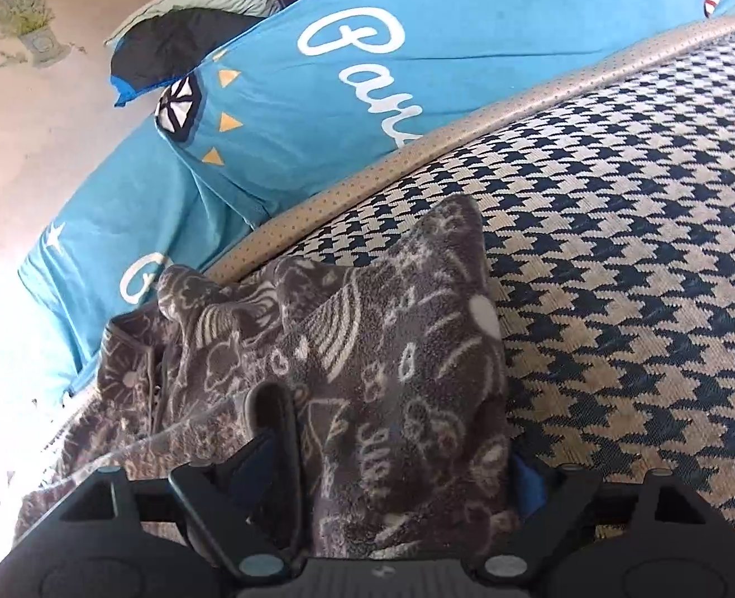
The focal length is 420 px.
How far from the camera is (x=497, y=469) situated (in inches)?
4.45

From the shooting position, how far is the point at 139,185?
1.120 feet

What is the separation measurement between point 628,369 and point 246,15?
1.234 meters

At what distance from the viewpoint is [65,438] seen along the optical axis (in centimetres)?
29.5

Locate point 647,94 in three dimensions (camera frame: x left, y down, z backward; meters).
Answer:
(-0.211, -0.166, -0.239)

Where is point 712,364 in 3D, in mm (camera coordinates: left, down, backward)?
(-133, 21, -118)

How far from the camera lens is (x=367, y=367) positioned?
0.161 m

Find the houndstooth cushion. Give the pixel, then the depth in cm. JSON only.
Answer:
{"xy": [659, 236], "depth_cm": 16.4}

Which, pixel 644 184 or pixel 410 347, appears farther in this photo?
pixel 644 184

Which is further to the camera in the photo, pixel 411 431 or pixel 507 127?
pixel 507 127

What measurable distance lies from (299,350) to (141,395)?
0.179 meters

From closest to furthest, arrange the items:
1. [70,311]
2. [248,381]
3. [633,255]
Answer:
[633,255] → [248,381] → [70,311]

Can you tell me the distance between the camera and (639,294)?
0.154m

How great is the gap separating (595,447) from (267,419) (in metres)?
0.137

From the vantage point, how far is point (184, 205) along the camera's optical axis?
34.9 centimetres

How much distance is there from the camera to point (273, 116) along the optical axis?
0.322 meters

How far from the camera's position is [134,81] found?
0.903m

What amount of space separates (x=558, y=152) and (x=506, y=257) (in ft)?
0.322
